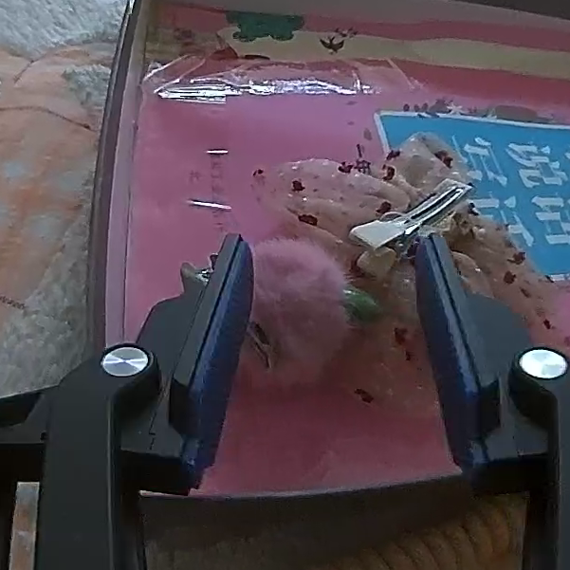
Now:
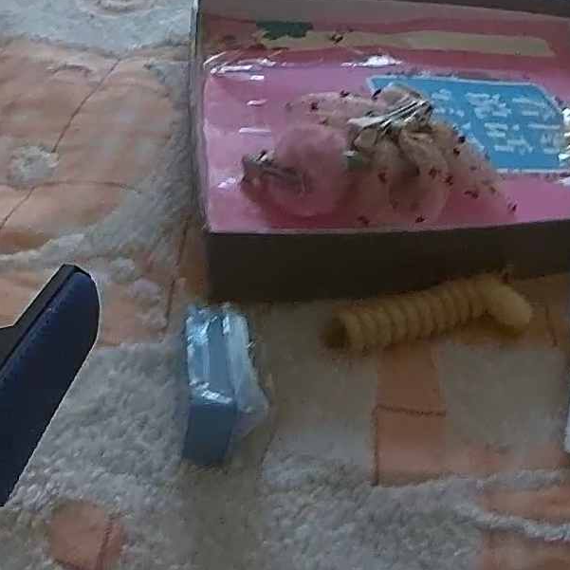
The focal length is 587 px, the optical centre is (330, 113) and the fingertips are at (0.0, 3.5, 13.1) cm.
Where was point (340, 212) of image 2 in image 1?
[328, 383]
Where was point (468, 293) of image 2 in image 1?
[511, 523]
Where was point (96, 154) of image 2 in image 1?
out of view
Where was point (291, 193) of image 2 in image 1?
[257, 364]
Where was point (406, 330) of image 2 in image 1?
out of view
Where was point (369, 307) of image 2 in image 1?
[361, 560]
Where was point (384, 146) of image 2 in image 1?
[404, 275]
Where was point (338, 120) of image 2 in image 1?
[334, 220]
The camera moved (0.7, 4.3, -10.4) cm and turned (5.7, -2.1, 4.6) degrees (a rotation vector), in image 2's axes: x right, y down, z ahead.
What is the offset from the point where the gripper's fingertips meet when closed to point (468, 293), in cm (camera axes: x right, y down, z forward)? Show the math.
Same point in image 1: (511, 523)
Lens distortion: too large to triangulate
Estimated depth ≈ 20.6 cm
Right of the camera ≈ 5.1 cm
Down from the camera ≈ 6.7 cm
Offset = (right, down, depth) - fingertips = (5.1, 6.7, 20.6) - (0.0, 3.5, 13.1) = (5.1, 3.2, 7.5) cm
Would closing now pinch that exact spot? no
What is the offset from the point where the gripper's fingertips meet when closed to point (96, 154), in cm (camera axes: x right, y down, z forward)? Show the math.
Same point in image 1: out of view, so can't triangulate
Estimated depth ≈ 26.0 cm
Right of the camera ≈ -11.0 cm
Down from the camera ≈ 1.9 cm
Offset = (right, down, depth) - fingertips = (-11.0, 1.9, 26.0) - (0.0, 3.5, 13.1) = (-11.0, -1.6, 12.9) cm
Would closing now pinch that exact spot? no
